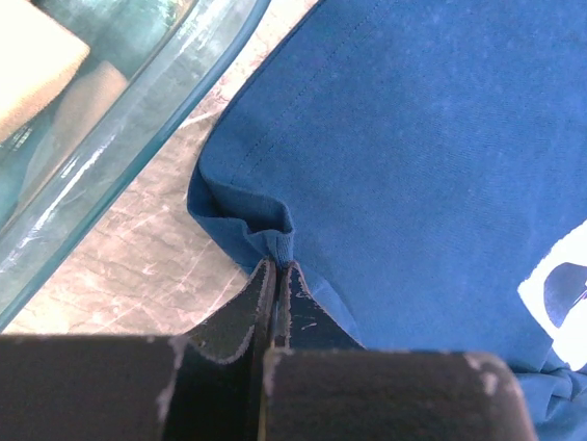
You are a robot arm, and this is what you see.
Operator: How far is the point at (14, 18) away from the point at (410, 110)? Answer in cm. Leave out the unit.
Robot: 17.5
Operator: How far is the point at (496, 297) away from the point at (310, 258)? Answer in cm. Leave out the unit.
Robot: 17.4
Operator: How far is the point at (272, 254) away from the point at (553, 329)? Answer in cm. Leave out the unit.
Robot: 33.1
